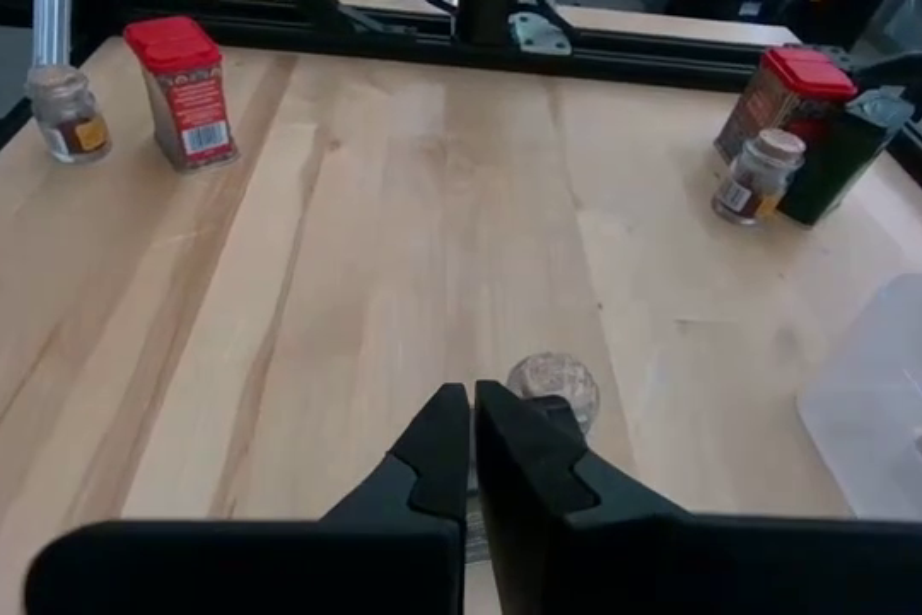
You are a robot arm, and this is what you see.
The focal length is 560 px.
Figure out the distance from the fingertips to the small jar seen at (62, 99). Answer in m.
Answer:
0.391
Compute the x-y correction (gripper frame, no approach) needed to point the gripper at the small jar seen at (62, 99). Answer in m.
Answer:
0.247 left; 0.058 up
